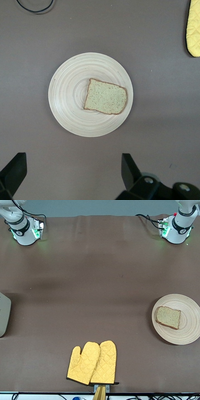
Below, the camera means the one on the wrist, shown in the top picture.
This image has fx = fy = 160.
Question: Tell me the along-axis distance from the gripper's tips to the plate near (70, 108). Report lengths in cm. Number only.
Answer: 44.5

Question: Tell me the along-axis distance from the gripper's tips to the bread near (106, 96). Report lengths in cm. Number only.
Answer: 42.2

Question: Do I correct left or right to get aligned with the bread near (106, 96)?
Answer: right

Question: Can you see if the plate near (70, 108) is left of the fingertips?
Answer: yes

